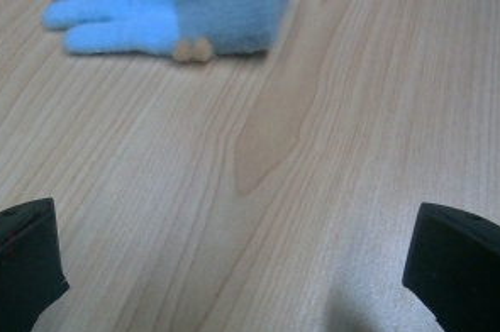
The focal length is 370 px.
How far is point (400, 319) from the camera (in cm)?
10.6
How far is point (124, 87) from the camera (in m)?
0.17
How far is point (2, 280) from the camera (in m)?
0.07
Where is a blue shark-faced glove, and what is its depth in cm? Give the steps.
Position in the image: (192, 29)
Edges: (66, 30), (277, 30)
Size in the image = 277 − 66 = 211 px
Actual size ≈ 10.3 cm
Depth = focal length × actual size ÷ size in the image = 370 × 10.3 ÷ 211 = 18.1 cm
